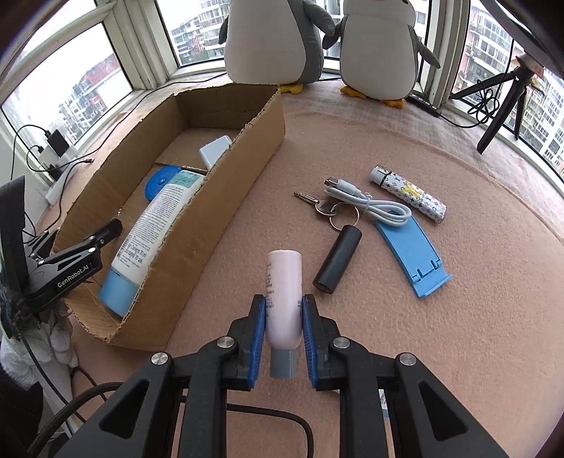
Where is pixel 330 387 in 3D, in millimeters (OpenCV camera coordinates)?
(17, 50, 64)

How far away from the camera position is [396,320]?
0.136 meters

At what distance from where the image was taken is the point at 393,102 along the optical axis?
25.3 cm

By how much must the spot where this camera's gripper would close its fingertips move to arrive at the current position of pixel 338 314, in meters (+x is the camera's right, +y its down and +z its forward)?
(0.038, 0.012, 0.015)

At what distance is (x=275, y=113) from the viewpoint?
6.94 inches

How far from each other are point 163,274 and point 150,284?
0.039ft

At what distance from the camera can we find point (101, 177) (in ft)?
0.566

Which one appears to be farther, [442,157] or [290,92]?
[290,92]

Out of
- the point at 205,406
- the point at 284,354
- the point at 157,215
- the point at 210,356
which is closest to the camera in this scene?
the point at 205,406

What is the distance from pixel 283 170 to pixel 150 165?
0.178 metres

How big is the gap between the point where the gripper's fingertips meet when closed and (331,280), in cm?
3.6

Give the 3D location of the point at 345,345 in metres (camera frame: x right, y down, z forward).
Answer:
(0.024, 0.038, 0.075)

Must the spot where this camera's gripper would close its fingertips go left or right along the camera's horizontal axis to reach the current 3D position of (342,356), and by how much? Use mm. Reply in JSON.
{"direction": "right", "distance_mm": 20}

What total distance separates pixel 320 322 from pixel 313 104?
296 millimetres

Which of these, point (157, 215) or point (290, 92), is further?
point (290, 92)

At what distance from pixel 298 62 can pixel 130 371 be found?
1.435ft

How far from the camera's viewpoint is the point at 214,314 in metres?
0.152

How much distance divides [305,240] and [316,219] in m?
0.022

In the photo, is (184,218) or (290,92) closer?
(184,218)

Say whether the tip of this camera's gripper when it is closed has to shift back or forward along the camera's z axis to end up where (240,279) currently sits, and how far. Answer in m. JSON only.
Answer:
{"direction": "forward", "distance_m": 0.034}

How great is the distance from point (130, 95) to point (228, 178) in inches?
24.87

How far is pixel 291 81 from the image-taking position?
28.1 centimetres

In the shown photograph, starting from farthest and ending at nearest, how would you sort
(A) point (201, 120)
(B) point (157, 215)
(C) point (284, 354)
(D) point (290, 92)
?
(D) point (290, 92)
(A) point (201, 120)
(B) point (157, 215)
(C) point (284, 354)

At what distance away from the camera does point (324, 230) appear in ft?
0.570

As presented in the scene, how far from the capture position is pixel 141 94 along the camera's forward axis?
0.427m

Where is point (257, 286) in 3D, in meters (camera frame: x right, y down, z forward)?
(-0.020, 0.031, 0.159)

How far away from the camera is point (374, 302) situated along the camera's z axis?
145 millimetres
